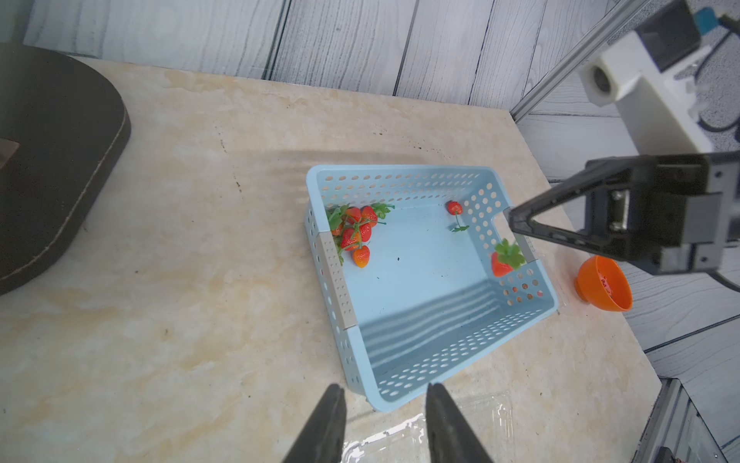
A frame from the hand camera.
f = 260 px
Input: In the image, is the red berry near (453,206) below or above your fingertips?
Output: Above.
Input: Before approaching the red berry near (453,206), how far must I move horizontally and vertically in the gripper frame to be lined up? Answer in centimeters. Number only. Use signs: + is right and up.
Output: 12.3, -5.3
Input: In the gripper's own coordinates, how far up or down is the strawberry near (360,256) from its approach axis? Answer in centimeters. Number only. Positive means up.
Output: -6.4
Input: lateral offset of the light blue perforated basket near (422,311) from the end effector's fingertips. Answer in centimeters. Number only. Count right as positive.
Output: 6.0
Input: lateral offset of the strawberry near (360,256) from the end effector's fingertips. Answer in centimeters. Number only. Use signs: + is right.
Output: -1.7
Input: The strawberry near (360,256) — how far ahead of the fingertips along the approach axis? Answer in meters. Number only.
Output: 0.200
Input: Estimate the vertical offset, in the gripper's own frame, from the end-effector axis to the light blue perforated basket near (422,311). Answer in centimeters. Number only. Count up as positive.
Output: -13.8
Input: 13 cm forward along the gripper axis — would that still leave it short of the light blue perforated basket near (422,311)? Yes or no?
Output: Yes.
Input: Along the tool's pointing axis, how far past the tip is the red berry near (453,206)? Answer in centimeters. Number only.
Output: 32.8
